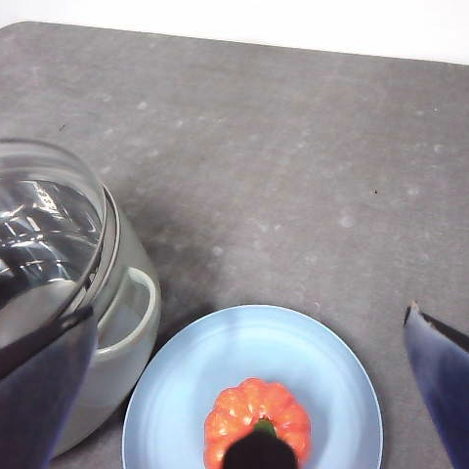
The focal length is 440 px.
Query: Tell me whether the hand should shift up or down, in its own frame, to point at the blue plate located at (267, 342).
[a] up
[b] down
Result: [b]
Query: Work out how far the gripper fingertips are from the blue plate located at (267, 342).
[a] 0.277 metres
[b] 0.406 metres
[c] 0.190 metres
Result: [a]
